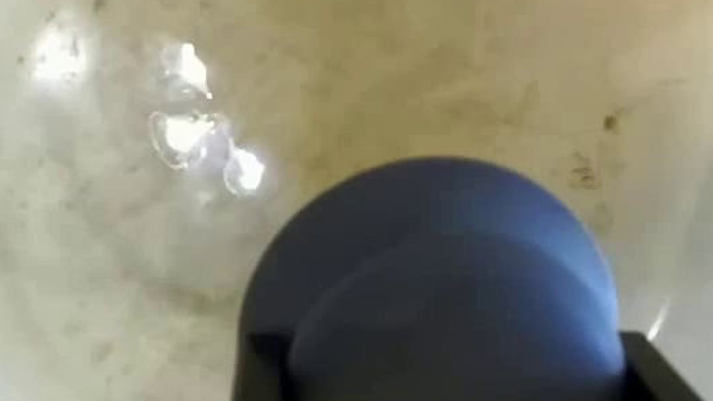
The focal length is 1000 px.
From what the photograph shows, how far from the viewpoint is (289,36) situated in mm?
255

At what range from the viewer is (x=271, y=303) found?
16.4 centimetres

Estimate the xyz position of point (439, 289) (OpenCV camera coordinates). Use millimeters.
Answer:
(12, 13, 151)

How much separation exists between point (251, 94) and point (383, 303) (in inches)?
4.59

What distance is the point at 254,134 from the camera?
0.842 feet

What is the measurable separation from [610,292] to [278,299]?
53 mm

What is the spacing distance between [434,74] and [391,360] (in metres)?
0.13

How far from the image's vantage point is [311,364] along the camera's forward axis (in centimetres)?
15.1

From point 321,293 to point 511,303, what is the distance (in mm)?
29

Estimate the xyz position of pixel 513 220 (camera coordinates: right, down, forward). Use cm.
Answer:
(2.4, 0.3, 15.9)

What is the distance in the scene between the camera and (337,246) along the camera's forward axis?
0.16 meters

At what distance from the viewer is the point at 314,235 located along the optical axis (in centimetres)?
16.5

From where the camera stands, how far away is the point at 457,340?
15.0 cm

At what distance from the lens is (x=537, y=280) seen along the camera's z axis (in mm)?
153
